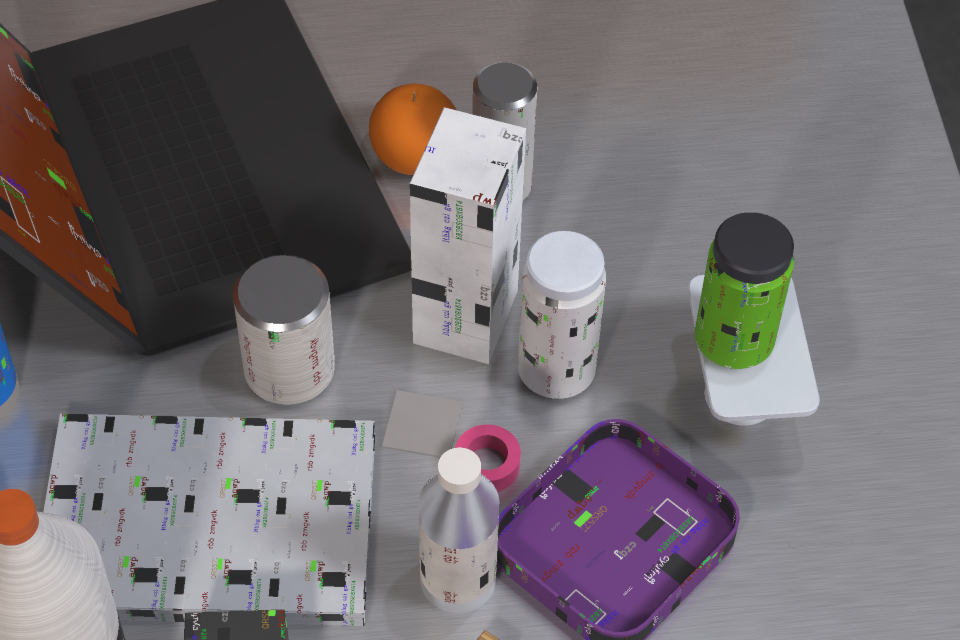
**Question:** Judge whether the tile near <422, 424> lies more than 300 cm away from the camera.
**Answer:** No.

**Question:** Between the tile near <422, 424> and the box near <466, 233>, what's the distance in cm? Leave out the unit.
**Answer:** 18

**Question:** Measure the straight-line distance from the point at <568, 273> to the book near <222, 512>. In cm, please. Leave out the unit.
**Answer:** 32

**Question:** Which has the larger distance to the camera, the book near <222, 512> or the point at <502, 16>?
**Answer:** point at <502, 16>

**Question:** What's the distance from my viewpoint to the point at <568, 273> in cm? Leave out the unit.
**Answer:** 148

**Question:** How far does the box near <466, 233> lie from the point of view of this shot in cm? Leave out the unit.
**Answer:** 148

**Question:** How far is the point at <53, 208> from where the picture was taken in cm? Leave out the unit.
**Answer:** 158

